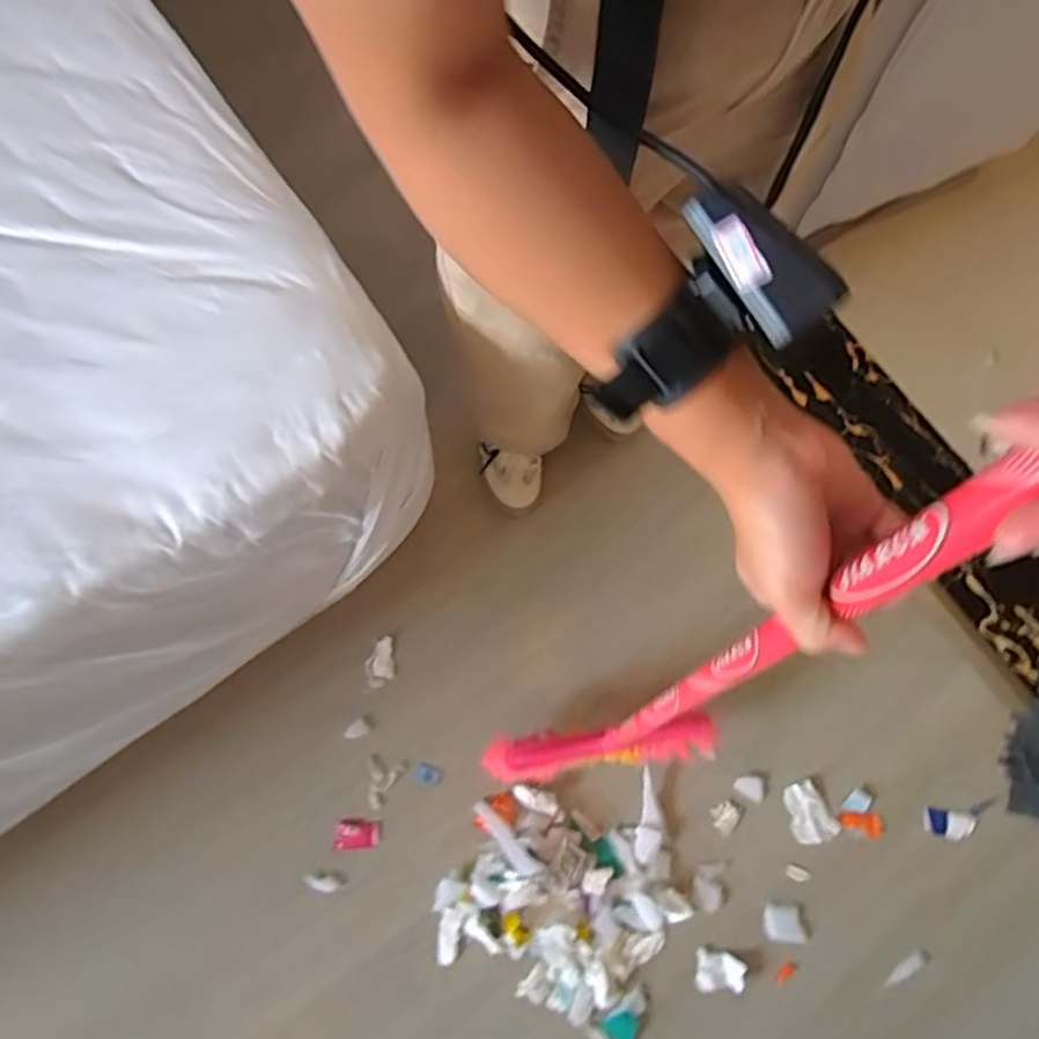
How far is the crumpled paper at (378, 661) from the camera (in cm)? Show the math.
Opposite edges: (379, 638), (382, 686)
Real size ≈ 7.3 cm
Size in pixels = √((382 - 379)² + (686 - 638)²) = 48 px
Focal length ≈ 690 px
Distance = focal length × real size / size in pixels = 690 × 7.3 / 48 = 104.9 cm
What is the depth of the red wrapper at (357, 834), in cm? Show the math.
Opposite edges: (333, 835), (381, 835)
Real size ≈ 6.8 cm
Size in pixels = 381 - 333 = 48 px
Distance = focal length × real size / size in pixels = 690 × 6.8 / 48 = 97.8 cm
